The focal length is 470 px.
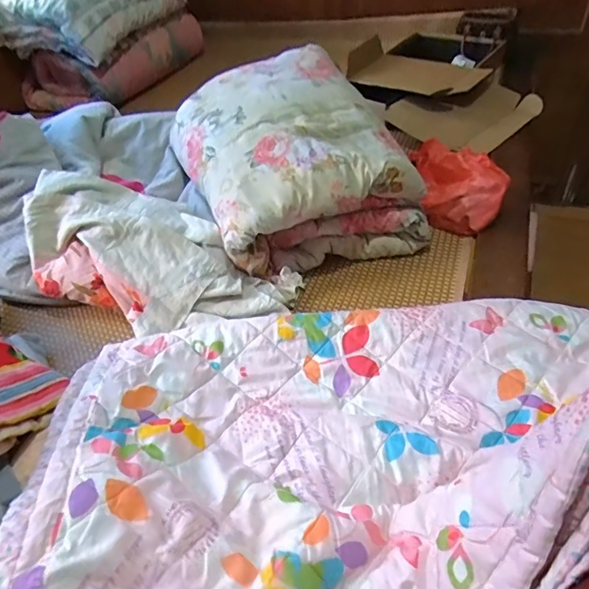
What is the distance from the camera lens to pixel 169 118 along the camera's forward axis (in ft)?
4.120

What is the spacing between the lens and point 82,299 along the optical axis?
939 millimetres

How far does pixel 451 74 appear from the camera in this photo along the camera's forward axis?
1.472m

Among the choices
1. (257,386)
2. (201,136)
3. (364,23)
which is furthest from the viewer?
(364,23)

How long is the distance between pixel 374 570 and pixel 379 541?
0.182ft

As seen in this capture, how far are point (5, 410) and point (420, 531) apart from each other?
54.3 centimetres

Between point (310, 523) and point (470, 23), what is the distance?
65.10 inches

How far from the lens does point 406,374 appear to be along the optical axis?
774 millimetres

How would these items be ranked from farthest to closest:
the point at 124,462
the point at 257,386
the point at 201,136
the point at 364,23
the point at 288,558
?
the point at 364,23
the point at 201,136
the point at 257,386
the point at 124,462
the point at 288,558

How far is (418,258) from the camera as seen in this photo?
101.3 centimetres

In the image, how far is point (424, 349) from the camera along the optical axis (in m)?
0.788

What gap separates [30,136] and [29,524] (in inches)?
36.91

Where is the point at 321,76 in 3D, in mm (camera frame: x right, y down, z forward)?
(63, -507, 1087)

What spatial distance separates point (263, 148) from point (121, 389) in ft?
1.741

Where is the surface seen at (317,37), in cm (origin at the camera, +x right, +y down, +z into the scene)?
(9.5, -105.7, 192.5)

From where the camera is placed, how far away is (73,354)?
939mm

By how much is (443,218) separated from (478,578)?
763 millimetres

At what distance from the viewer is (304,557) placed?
1.657ft

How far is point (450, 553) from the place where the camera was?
468 millimetres

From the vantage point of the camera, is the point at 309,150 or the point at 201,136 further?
the point at 201,136

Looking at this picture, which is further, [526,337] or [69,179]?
[69,179]

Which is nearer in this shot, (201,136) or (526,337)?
(526,337)

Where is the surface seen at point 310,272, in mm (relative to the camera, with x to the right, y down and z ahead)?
(34, -47, 995)
